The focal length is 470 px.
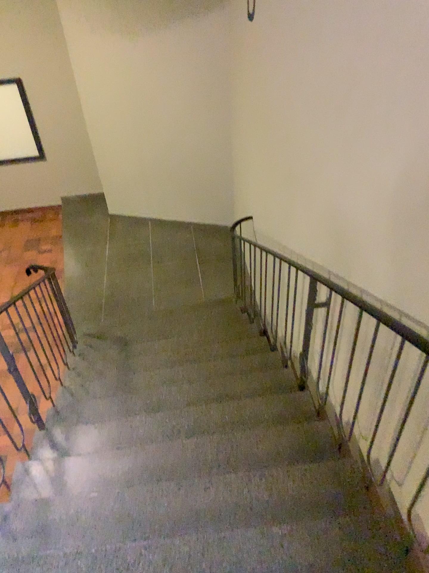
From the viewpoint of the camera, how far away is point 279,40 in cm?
290

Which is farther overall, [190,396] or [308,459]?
[190,396]

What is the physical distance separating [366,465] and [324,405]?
0.70 m

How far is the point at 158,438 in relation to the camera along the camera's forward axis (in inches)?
101

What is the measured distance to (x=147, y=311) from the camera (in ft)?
16.2

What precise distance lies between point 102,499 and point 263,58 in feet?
9.77

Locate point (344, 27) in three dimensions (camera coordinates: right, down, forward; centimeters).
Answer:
(52, -101, 189)

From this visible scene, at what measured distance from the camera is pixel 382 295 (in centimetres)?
188

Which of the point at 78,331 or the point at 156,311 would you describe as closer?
the point at 78,331

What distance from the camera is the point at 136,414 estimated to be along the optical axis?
287cm

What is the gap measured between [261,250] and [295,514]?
7.22ft

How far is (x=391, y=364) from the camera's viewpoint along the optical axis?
1877mm

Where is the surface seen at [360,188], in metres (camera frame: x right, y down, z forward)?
(0.61, -0.38, 1.97)

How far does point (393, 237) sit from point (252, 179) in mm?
2936

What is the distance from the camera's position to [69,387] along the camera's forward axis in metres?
3.38

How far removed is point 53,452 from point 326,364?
1.59 m

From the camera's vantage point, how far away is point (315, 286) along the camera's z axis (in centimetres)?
270

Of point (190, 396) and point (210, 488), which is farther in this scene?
point (190, 396)

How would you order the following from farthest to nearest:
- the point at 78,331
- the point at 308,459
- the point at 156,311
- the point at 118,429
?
the point at 156,311 > the point at 78,331 > the point at 118,429 > the point at 308,459

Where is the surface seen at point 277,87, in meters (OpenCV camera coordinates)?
(0.42, -1.27, 3.12)

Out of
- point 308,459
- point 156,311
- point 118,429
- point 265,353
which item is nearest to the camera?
point 308,459

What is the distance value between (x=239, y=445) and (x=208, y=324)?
6.66 feet

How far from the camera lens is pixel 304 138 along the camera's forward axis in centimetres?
270
